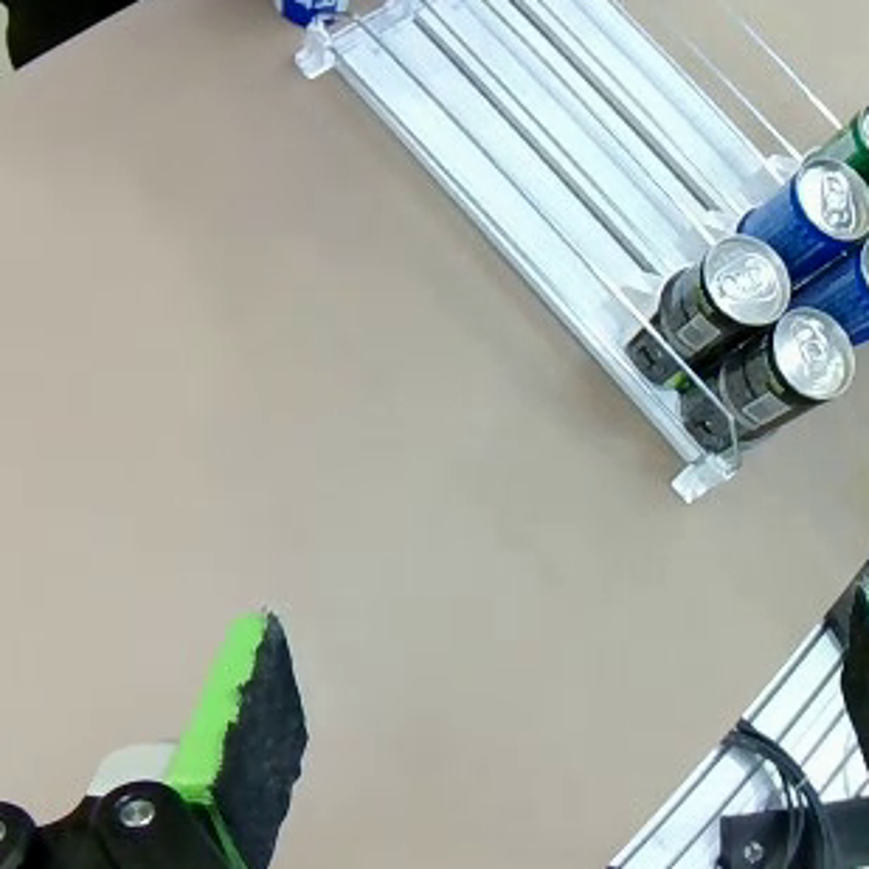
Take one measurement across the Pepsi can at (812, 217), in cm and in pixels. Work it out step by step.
True size ≈ 4.7 cm
Edge pixels: (785, 187), (841, 250)
Size in the image = sqrt((841 - 785)^2 + (250 - 187)^2) = 84 px
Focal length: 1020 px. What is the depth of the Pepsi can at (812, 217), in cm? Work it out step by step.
Distance from the camera = focal length * true size / size in the image = 1020 * 4.7 / 84 = 57.1 cm
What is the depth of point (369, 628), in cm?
53.8
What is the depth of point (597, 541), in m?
0.59
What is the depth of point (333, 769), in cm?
50.5
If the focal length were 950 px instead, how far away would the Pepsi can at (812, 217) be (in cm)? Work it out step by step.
Distance from the camera = focal length * true size / size in the image = 950 * 4.7 / 84 = 53.2 cm
